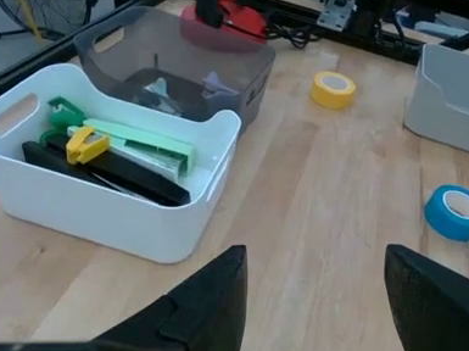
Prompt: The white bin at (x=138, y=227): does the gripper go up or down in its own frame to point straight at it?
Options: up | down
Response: down

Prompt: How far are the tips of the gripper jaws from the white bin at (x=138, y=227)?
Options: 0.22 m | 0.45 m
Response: 0.22 m

